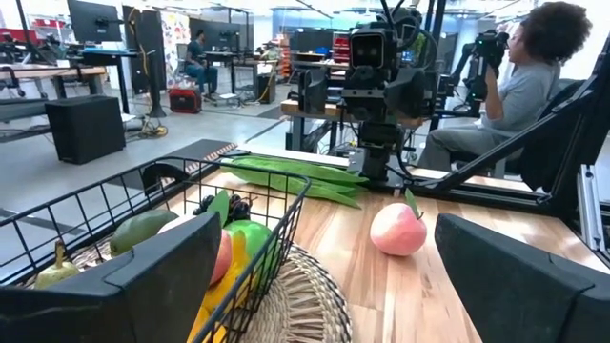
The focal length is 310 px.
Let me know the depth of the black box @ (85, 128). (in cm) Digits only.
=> 277.8
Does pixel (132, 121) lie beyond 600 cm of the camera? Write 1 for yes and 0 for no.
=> 0
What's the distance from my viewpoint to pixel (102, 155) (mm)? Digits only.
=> 2989
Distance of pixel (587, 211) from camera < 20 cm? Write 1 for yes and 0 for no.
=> 0
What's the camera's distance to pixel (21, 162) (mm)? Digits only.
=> 2758
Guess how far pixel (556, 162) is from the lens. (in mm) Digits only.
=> 637
